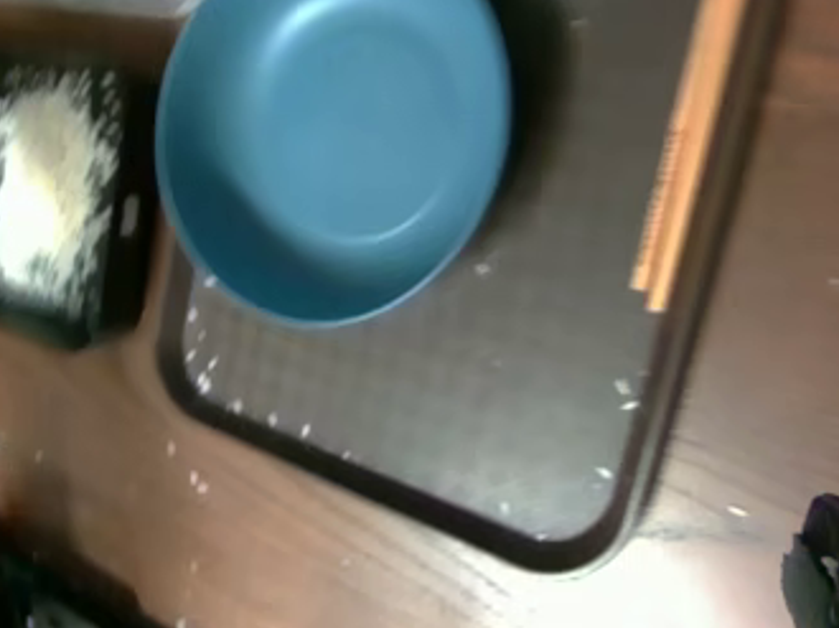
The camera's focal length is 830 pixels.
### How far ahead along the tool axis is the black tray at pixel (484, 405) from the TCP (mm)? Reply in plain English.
In the pointing direction, the distance still to close between the jaws and the black tray at pixel (484, 405) is 280 mm.

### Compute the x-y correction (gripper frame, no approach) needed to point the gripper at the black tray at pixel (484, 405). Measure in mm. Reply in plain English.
To center the black tray at pixel (484, 405) on the tool axis, the gripper moves 55 mm to the right and 162 mm down.

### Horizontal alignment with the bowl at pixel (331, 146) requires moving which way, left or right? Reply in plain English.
In the photo, the bowl at pixel (331, 146) is found to the left of the gripper.

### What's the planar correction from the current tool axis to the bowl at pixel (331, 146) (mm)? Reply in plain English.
To center the bowl at pixel (331, 146) on the tool axis, the gripper moves 24 mm to the left and 54 mm down.

